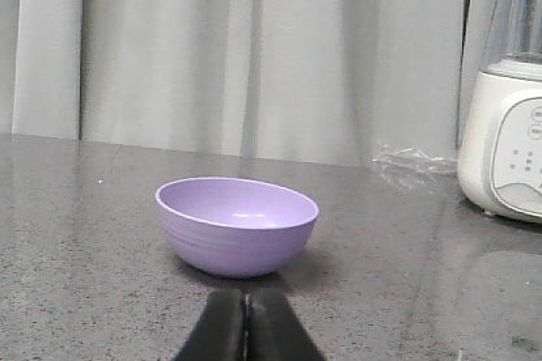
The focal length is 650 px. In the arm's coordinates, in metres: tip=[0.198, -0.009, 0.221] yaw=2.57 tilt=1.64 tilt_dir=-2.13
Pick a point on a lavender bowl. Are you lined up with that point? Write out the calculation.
Lavender bowl: pixel (219, 228)
Where the gripper would land if it went straight down: below the picture
Offset right in the picture ≈ -0.001 m
Offset up in the picture ≈ 0.330 m
Picture right, in the arm's axes = (cos(yaw), sin(yaw)) = (cos(2.57), sin(2.57)) = (-0.841, 0.541)
Picture up, in the arm's axes = (-sin(yaw), cos(yaw)) = (-0.541, -0.841)
Move = offset right × picture right + offset up × picture up = -0.001 × (-0.841, 0.541) + 0.330 × (-0.541, -0.841) = (-0.178, -0.278) m
Goal = tip + move = (0.198, -0.009) + (-0.178, -0.278) = (0.020, -0.287) m
Length of the move = √((-0.178)² + (-0.278)²) = 0.330 m
Lined up (within 0.02 m)? 0.330 ≥ 0.02, so no
